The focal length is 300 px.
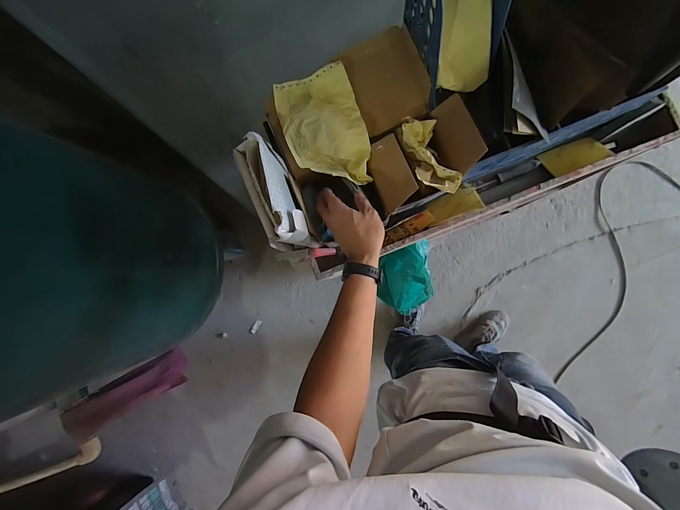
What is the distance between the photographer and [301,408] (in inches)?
14.09

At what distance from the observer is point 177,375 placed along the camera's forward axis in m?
1.053

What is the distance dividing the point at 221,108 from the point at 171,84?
11.5 centimetres

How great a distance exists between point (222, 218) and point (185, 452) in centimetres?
101.8

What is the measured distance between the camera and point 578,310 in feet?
3.987

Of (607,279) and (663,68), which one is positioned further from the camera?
(607,279)

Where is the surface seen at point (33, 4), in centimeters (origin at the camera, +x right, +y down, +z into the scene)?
(-51.3, -42.0, 49.8)

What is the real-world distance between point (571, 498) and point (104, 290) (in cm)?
74.1

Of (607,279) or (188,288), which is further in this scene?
(607,279)

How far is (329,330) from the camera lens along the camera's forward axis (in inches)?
16.05

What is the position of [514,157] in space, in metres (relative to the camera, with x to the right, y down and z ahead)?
(0.322, -0.180, 0.547)

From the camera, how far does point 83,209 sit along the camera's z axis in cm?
54.7

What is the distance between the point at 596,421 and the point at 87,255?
1754 millimetres

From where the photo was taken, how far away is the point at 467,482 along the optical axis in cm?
23.4

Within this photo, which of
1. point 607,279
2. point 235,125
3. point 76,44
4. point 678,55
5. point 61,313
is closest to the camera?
point 678,55

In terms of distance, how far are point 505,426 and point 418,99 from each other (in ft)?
1.584

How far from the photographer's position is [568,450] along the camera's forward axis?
288 mm

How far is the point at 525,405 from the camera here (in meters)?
0.375

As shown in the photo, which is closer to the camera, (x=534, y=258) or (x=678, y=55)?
(x=678, y=55)

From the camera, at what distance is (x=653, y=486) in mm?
429

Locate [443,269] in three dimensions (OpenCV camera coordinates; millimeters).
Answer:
(442, 63, 1267)

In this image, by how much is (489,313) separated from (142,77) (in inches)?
53.12

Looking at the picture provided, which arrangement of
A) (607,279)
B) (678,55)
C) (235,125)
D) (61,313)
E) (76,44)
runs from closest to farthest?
(678,55), (61,313), (76,44), (235,125), (607,279)
